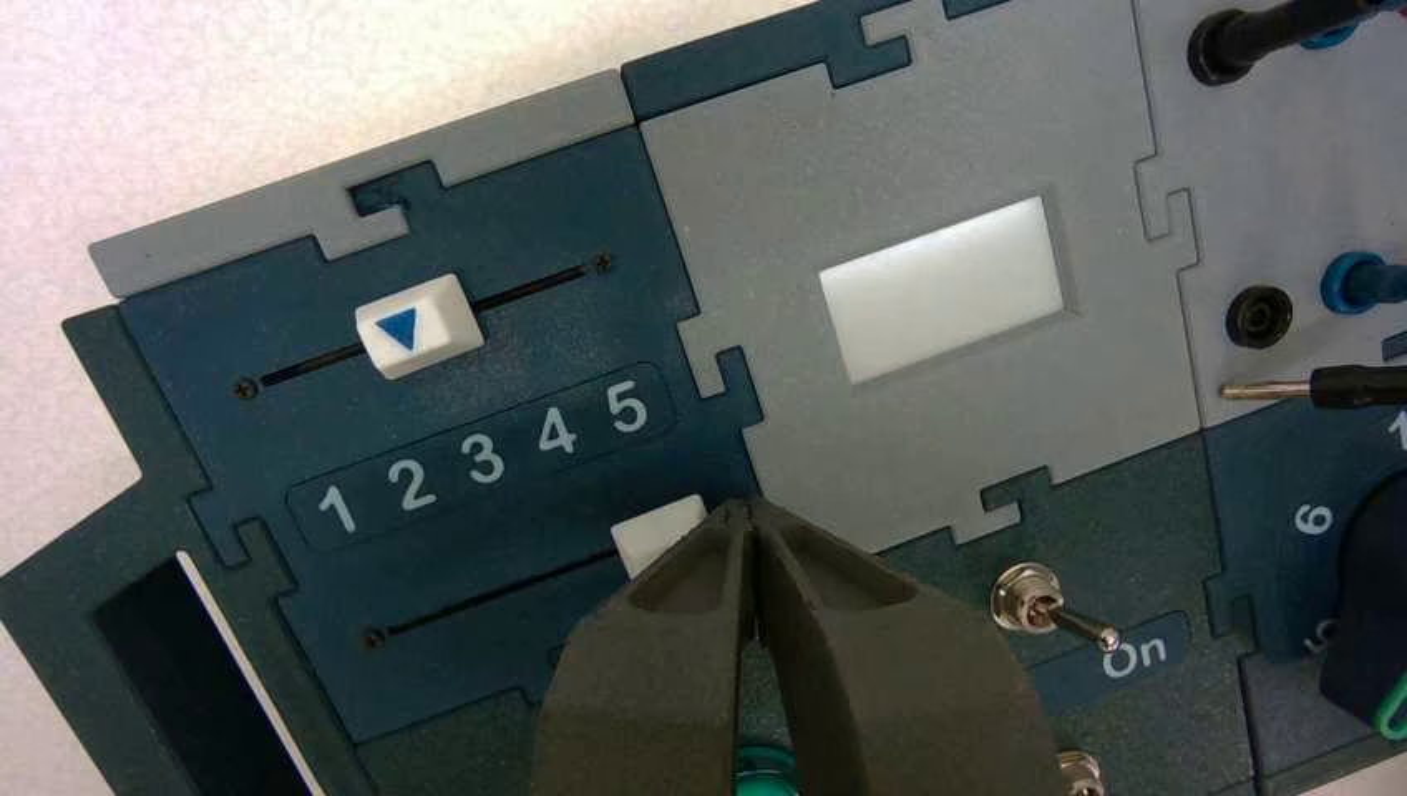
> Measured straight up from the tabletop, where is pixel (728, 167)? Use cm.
roughly 8.7 centimeters
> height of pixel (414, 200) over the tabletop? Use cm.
roughly 8.7 centimeters
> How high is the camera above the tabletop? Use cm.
roughly 22.8 centimeters
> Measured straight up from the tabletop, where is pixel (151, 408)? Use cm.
roughly 8.7 centimeters
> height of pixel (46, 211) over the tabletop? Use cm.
roughly 0.0 centimeters
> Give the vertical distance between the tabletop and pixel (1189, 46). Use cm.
roughly 8.8 centimeters
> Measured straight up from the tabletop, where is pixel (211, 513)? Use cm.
roughly 8.8 centimeters
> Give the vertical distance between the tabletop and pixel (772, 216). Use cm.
roughly 8.7 centimeters
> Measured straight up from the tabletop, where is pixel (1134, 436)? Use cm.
roughly 8.8 centimeters
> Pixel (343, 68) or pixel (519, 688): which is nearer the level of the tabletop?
pixel (343, 68)
